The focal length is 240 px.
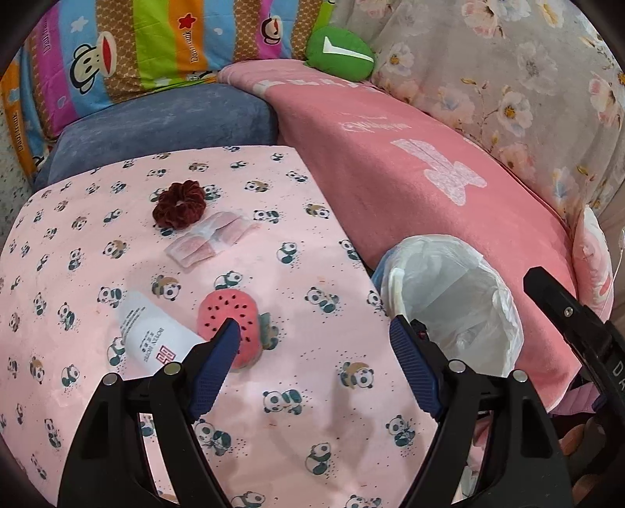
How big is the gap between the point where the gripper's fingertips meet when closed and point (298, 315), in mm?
115

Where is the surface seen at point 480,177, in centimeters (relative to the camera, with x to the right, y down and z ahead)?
(46.8, -21.3, 53.1)

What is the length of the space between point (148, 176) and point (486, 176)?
842mm

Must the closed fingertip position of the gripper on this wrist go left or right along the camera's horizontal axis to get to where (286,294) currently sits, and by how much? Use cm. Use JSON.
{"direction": "left", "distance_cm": 2.9}

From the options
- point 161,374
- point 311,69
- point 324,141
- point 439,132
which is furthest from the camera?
point 311,69

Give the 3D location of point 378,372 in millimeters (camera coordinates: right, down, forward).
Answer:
(67, 121, 218)

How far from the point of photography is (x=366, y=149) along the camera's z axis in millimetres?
457

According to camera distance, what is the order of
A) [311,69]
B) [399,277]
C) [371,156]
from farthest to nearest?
[311,69]
[371,156]
[399,277]

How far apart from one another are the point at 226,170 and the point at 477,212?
0.482 metres

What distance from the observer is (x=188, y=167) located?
0.354m

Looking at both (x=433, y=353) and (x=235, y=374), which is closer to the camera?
(x=433, y=353)

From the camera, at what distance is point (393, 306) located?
261 millimetres

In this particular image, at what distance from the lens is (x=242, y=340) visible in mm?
181

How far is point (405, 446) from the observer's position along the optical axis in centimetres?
16.9

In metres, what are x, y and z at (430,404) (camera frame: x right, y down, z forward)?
(0.040, 0.052, 0.064)

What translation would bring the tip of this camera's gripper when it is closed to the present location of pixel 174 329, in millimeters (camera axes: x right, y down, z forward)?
(-118, 30, 43)

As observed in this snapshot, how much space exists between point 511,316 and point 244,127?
0.800m

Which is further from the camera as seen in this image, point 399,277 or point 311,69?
point 311,69

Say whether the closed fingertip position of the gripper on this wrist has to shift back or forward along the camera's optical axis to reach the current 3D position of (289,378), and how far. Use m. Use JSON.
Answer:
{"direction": "forward", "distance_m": 0.069}

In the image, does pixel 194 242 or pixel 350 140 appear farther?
pixel 350 140

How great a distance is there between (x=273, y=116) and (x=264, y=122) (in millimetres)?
35

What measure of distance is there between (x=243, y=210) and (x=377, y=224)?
0.969 feet

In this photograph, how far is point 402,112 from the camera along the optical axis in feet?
2.427

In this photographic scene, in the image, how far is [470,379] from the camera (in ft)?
0.202

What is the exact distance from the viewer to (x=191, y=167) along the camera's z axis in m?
0.356

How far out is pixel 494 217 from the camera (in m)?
0.415

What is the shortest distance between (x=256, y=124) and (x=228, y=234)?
0.544m
